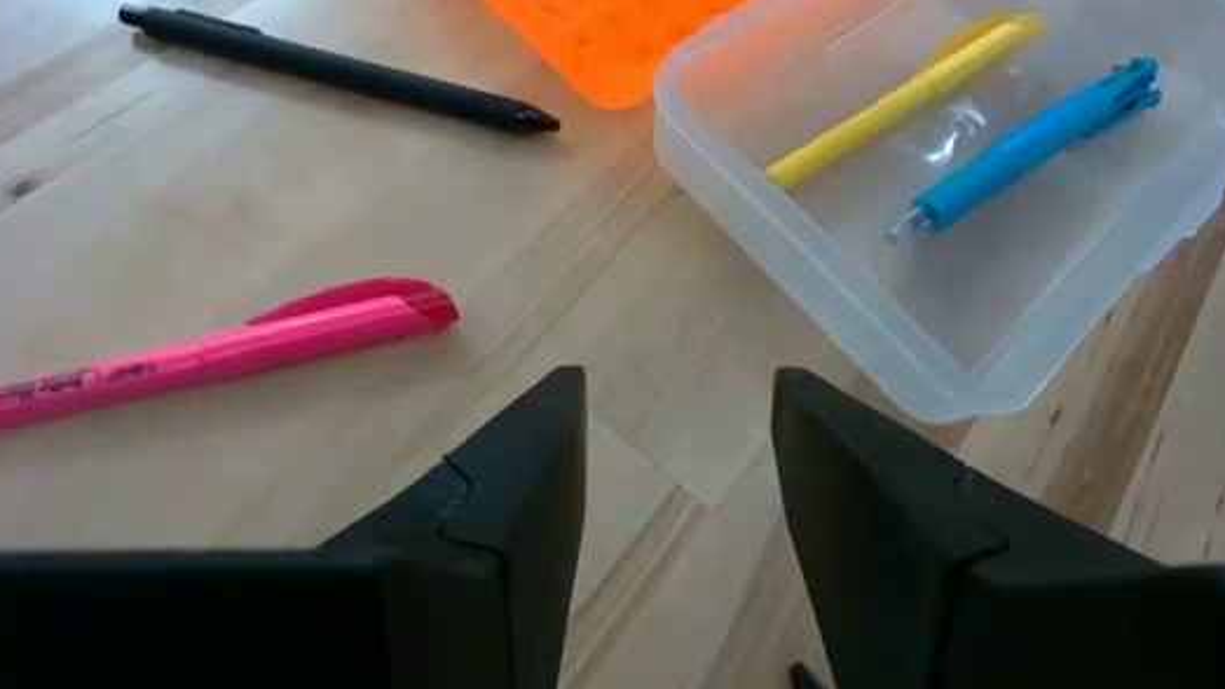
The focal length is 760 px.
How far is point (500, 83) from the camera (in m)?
0.254
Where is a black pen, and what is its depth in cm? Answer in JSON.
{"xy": [181, 26], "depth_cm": 23.9}
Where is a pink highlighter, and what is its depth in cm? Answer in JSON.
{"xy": [373, 312], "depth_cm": 19.8}
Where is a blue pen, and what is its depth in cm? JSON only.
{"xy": [1123, 94], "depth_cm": 27.2}
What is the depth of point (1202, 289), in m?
0.250
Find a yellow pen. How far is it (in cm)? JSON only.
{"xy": [1003, 33], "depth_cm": 28.0}
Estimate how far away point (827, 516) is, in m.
0.083
